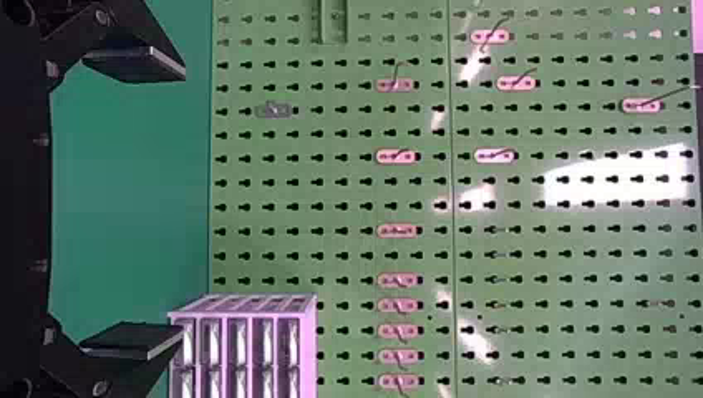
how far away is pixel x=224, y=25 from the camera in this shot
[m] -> 0.691 m.
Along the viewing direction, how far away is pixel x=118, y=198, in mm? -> 445 mm.
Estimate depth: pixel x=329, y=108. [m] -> 0.679 m.
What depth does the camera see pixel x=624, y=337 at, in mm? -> 648 mm.
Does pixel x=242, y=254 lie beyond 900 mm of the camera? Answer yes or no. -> No.
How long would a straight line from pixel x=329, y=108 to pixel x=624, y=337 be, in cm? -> 68.9 cm.
